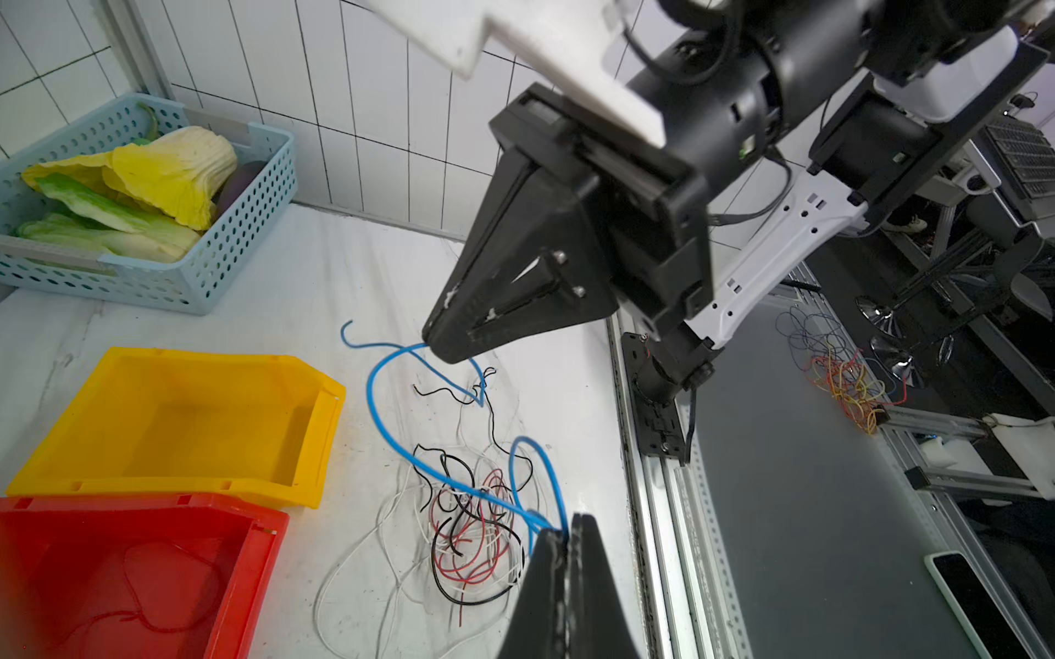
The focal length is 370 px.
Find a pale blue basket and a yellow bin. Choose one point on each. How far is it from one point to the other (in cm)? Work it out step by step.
Pale blue basket: at (188, 284), depth ≈ 39.5 cm
Yellow bin: at (173, 422), depth ≈ 35.9 cm
Gap in the image plane ≈ 13.0 cm
Depth gap = 39.5 - 35.9 = 3.6 cm
Total distance = sqrt(gap in the image plane^2 + depth gap^2) = sqrt(13.0^2 + 3.6^2) = 13.5 cm
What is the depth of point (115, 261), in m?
0.36
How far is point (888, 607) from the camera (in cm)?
47.8
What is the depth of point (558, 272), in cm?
14.2
